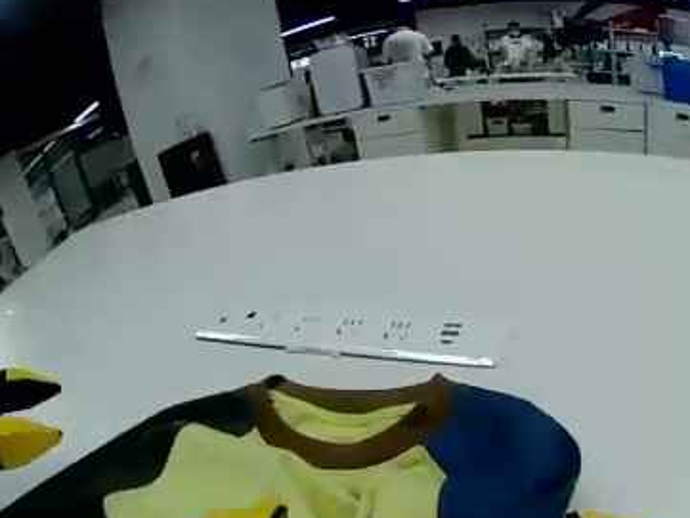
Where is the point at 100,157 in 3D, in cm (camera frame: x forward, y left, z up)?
(477.8, 345.0, 152.7)

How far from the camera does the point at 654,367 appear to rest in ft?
0.663

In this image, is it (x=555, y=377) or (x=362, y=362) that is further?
(x=362, y=362)

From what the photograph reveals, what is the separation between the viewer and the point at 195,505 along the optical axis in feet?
0.611

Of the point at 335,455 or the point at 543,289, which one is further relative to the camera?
the point at 543,289

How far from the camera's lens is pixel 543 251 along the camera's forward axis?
0.373 m

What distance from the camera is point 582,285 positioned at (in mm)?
305

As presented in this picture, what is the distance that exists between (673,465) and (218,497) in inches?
9.98

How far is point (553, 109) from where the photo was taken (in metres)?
3.794

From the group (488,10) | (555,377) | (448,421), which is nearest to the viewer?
(448,421)

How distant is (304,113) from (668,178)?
219.7 cm

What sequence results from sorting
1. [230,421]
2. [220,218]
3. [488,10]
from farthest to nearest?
[488,10] → [220,218] → [230,421]

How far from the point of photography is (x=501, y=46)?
4.761 metres

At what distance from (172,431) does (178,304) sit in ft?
0.862

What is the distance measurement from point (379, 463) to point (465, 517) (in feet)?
0.260

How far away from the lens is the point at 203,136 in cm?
245.5

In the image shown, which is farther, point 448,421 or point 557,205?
point 557,205

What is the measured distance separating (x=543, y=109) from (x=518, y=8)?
7.283 ft

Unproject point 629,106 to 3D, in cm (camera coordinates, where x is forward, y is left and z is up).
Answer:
(148.8, -130.1, 81.2)

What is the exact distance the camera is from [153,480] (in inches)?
8.42

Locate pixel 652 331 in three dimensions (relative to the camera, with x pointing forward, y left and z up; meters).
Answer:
(0.231, -0.225, -0.046)

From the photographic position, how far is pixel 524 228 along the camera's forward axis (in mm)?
428

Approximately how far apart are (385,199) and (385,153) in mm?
1607
